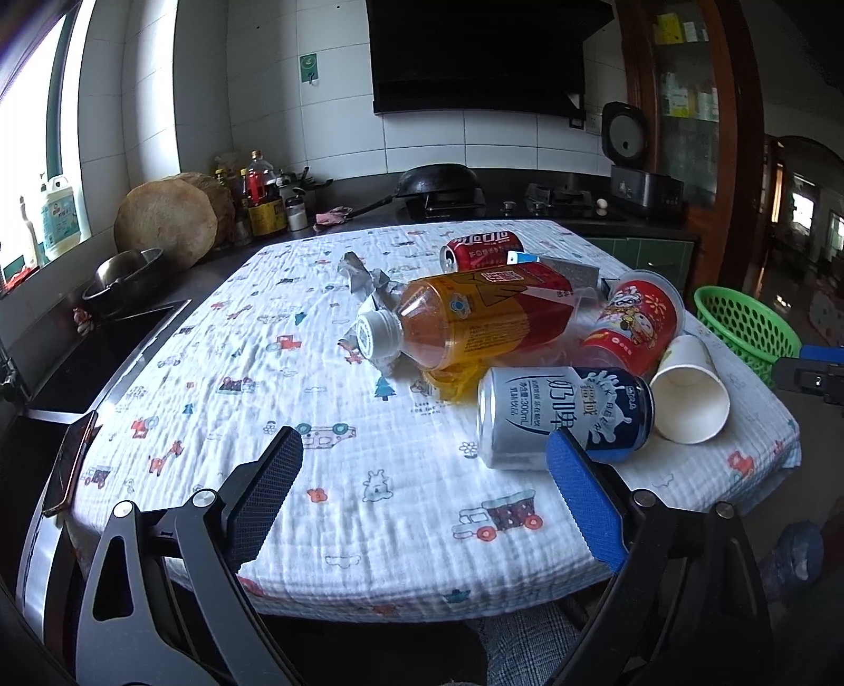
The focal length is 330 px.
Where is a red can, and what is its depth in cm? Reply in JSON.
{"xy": [483, 247], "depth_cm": 43.9}
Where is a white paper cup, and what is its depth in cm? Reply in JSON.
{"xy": [691, 396], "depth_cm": 21.3}
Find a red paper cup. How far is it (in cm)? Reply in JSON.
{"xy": [633, 322], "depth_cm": 24.0}
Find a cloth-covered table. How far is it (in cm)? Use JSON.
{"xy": [327, 475], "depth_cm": 21.8}
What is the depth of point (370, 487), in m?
0.21
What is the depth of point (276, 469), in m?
0.09
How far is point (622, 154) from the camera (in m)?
1.08
